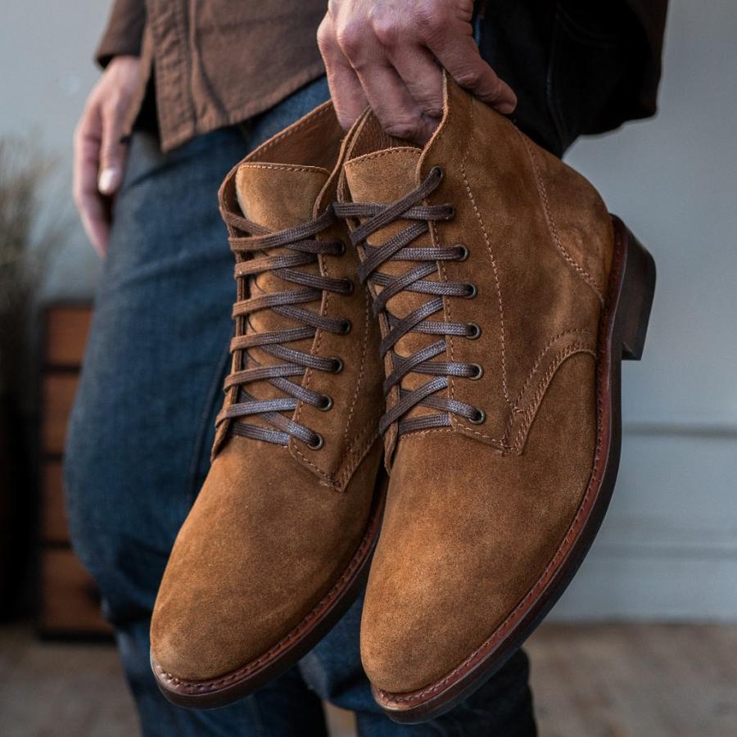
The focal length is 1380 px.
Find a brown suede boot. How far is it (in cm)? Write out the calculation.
Position in the image: (483, 392)
Opposite edges: (463, 697), (503, 117)
Span in the image = √((503 − 463)² + (697 − 117)²) = 581 px
Actual span ≈ 27.0 cm
Depth = focal length × actual span ÷ span in the image = 1380 × 27.0 ÷ 581 = 64.1 cm
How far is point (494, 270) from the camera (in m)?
0.652
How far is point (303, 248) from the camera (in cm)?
66.7
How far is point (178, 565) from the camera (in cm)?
64.9
